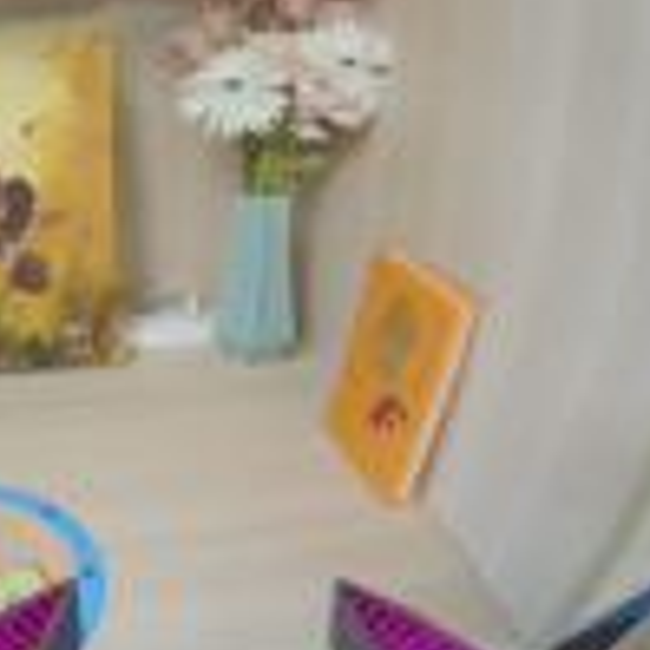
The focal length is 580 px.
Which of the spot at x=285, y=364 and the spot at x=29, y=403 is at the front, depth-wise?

The spot at x=29, y=403

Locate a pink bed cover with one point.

This image doesn't seem to have a pink bed cover in it.

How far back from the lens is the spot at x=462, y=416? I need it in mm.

454 mm

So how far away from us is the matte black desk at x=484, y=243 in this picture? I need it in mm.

I don't see any matte black desk in this image.

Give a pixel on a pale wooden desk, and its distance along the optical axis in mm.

x=187, y=521, 435 mm

